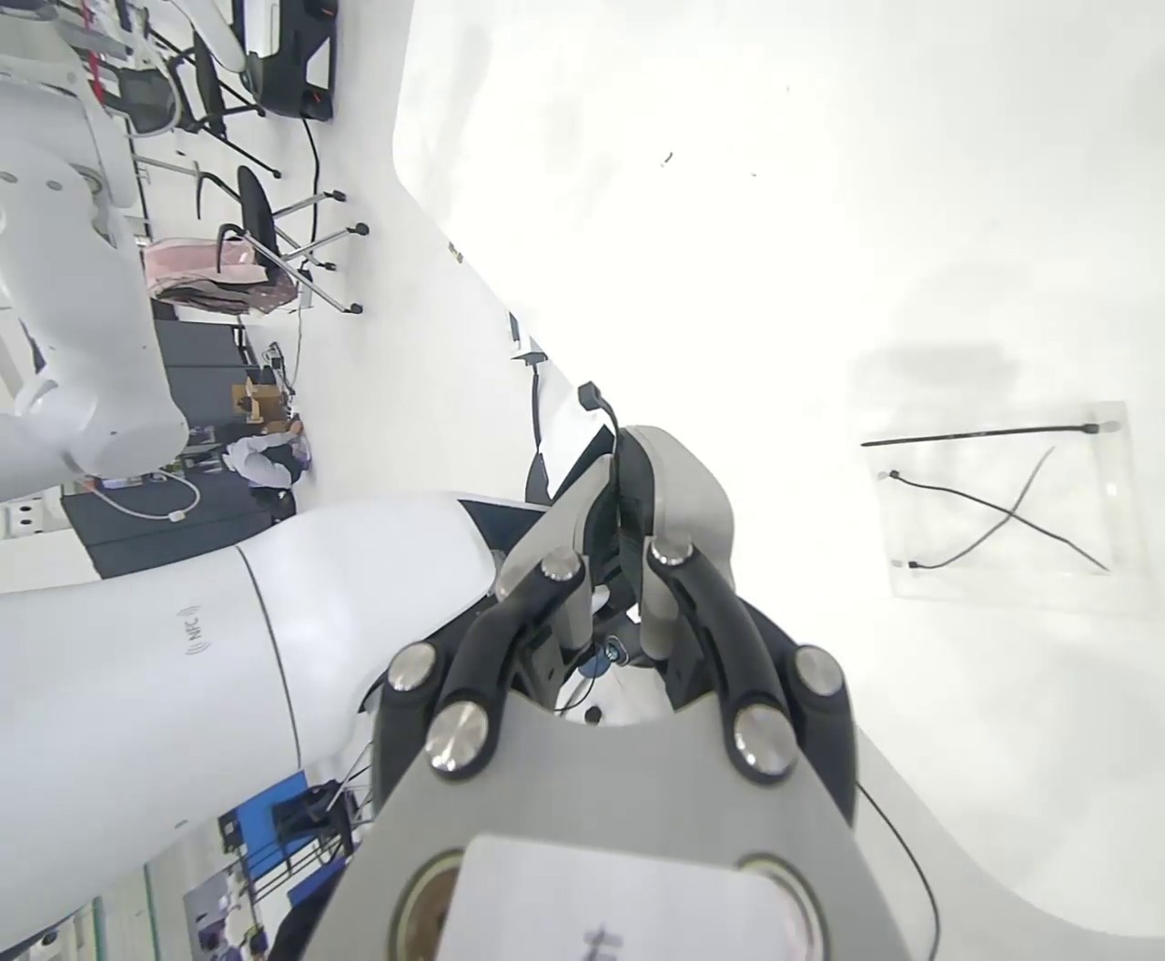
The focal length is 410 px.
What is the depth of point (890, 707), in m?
0.269
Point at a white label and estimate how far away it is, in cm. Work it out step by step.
Position in the image: (523, 899)
Edge pixels: (453, 898), (785, 898)
Size in the image = 785 - 453 = 332 px
Real size ≈ 3.6 cm
Depth = focal length × real size / size in the image = 410 × 3.6 / 332 = 4.4 cm
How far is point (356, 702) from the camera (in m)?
0.361
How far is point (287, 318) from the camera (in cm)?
331.7
